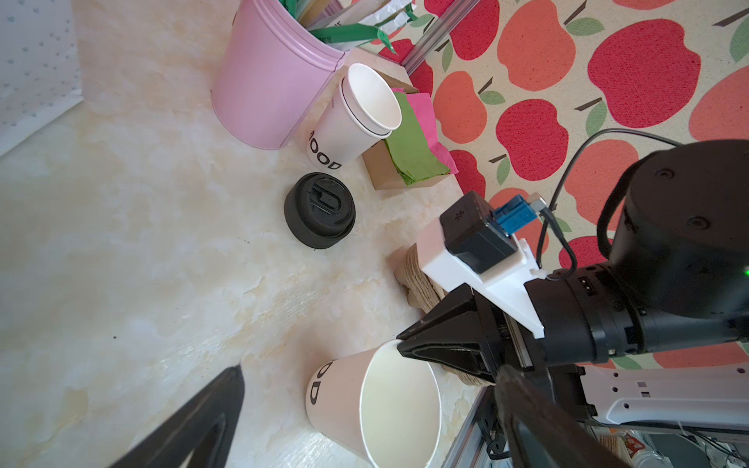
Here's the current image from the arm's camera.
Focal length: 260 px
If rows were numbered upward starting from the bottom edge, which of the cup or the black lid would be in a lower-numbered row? the cup
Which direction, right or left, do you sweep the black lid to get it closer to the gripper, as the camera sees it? right
